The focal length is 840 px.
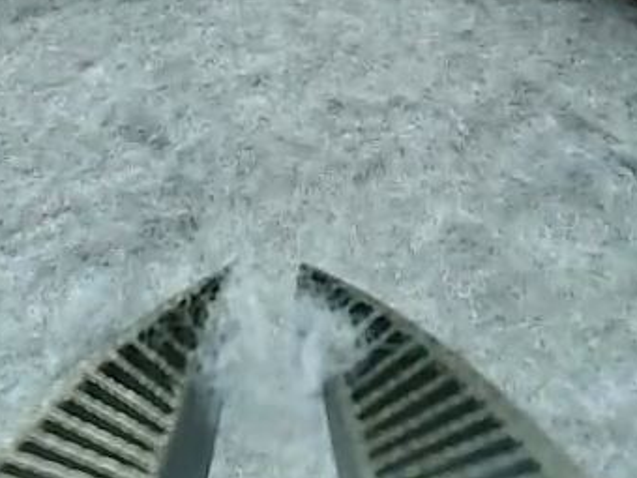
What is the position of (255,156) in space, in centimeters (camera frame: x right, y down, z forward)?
(-1.7, -2.2, 22.7)

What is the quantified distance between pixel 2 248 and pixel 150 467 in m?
0.133

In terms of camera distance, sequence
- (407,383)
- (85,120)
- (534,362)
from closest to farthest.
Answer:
(407,383), (534,362), (85,120)

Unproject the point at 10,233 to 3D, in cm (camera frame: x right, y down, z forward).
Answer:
(-7.7, -0.1, 21.1)

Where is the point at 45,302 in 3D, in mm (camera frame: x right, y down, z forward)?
(-65, 15, 202)

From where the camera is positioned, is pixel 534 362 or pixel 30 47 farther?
pixel 30 47

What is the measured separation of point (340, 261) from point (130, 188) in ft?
0.191

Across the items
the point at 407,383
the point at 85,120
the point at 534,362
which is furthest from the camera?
the point at 85,120

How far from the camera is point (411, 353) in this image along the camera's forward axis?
0.352 ft

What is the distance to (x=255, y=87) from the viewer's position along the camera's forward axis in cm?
24.0

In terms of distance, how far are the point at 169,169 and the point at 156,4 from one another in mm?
63

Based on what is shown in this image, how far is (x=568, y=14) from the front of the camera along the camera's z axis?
0.858 feet

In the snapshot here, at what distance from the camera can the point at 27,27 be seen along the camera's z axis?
0.811ft

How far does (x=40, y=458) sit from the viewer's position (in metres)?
0.092

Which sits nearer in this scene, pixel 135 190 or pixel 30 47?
pixel 135 190

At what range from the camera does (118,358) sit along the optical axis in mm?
108

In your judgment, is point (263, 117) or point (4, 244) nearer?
point (4, 244)

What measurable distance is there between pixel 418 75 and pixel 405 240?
0.056 meters

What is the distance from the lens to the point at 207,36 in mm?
249

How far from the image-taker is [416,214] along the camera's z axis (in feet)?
0.724

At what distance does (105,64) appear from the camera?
0.241 m

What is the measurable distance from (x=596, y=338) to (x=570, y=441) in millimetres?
27

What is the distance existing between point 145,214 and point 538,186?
0.341 feet
